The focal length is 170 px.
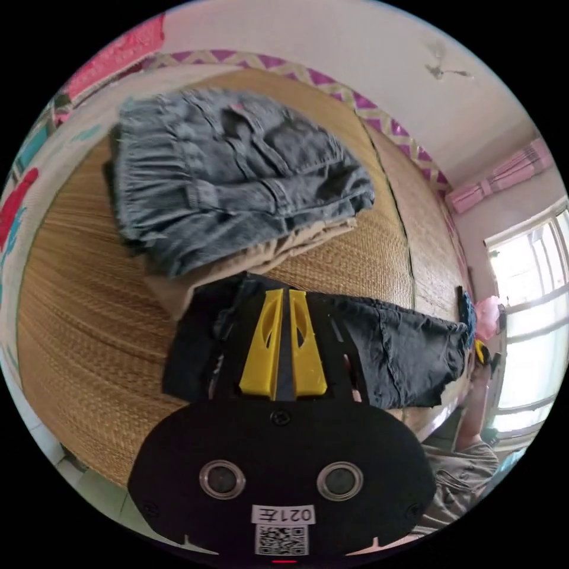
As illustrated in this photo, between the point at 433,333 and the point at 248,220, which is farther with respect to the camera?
the point at 433,333

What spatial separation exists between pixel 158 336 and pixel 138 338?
3.9cm

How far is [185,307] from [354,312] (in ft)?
1.06

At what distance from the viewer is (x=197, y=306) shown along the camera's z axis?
9.45 inches

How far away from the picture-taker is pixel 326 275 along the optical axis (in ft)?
1.18

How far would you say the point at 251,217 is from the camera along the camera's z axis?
0.21 meters

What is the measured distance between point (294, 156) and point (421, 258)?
2.392 feet

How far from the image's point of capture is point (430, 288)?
1.978 feet

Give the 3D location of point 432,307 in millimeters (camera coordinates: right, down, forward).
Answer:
(659, 82, 577)

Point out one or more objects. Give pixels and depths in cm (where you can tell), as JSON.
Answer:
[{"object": "woven mat", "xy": [83, 332]}, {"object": "beige garment", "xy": [296, 242], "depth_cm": 28.8}, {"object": "window", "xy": [534, 309]}, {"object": "black jeans", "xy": [403, 355], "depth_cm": 40.9}]

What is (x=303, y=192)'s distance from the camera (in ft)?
0.69

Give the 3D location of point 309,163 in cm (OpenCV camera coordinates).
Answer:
(4.2, -21.9, 24.1)

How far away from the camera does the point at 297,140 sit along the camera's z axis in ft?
0.79

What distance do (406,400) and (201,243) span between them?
66.0 centimetres

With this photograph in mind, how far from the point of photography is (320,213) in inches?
10.85

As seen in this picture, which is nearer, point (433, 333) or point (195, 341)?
point (195, 341)

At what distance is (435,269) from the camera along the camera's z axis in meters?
0.69

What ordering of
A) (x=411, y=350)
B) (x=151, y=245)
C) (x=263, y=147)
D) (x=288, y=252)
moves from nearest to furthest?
(x=151, y=245), (x=263, y=147), (x=288, y=252), (x=411, y=350)
